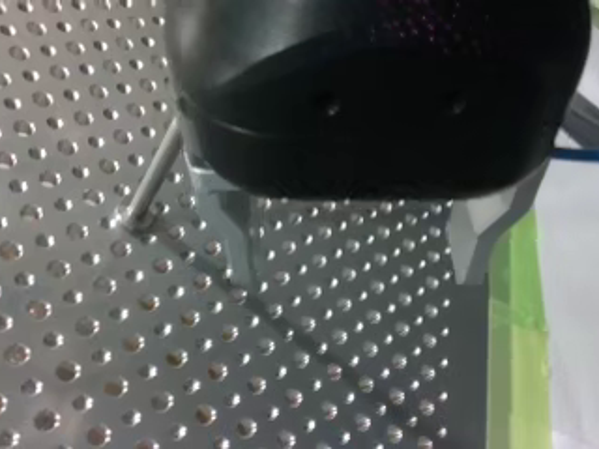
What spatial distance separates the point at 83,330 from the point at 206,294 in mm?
59

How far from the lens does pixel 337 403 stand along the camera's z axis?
0.930 feet

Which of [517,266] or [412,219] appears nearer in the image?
[412,219]

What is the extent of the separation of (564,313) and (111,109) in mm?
331

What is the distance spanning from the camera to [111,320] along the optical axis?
0.25m

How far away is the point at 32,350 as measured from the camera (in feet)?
0.75

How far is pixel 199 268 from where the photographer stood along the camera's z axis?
281mm

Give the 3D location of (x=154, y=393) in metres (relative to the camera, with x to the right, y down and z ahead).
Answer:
(-0.062, 0.072, 0.243)

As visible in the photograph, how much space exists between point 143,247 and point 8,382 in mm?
81

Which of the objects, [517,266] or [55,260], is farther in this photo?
[517,266]

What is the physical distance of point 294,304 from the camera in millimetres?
302

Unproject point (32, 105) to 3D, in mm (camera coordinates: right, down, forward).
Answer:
(-128, -57, 279)

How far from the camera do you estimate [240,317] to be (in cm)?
27.9

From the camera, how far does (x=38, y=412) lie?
0.721 feet

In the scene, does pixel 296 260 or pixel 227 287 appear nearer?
pixel 227 287

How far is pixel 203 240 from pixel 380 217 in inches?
4.84

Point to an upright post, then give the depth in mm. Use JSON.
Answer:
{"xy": [148, 182], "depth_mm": 251}

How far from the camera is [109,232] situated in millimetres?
267
